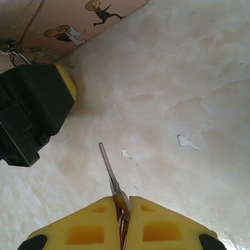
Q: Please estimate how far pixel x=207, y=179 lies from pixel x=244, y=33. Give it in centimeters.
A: About 9.1 centimeters, straight-line.
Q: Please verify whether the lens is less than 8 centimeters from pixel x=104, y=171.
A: no
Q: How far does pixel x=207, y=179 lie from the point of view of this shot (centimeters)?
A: 14.7 centimeters.
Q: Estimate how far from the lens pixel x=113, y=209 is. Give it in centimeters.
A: 8.0 centimeters or so.
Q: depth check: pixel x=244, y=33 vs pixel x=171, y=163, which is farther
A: Pixel x=171, y=163 is deeper.
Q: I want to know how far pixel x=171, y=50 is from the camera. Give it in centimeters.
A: It's roughly 16.5 centimeters from the lens.
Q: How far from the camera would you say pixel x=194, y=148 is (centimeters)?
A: It's about 15.3 centimeters away.
